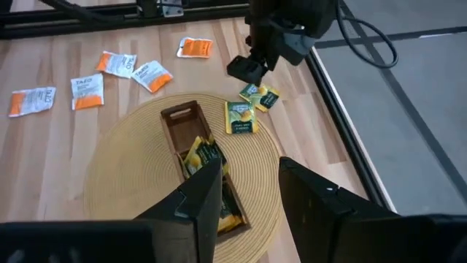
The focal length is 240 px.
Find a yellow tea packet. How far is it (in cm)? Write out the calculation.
Position in the image: (241, 116)
Edge pixels: (225, 117), (255, 117)
Size in the image = 255 − 225 = 30 px
Actual size ≈ 6.3 cm
Depth = focal length × actual size / size in the image = 240 × 6.3 / 30 = 50.4 cm
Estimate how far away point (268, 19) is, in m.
0.361
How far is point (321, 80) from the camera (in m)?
0.550
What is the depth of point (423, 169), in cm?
140.6
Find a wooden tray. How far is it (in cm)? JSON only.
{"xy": [184, 121], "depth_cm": 47.7}
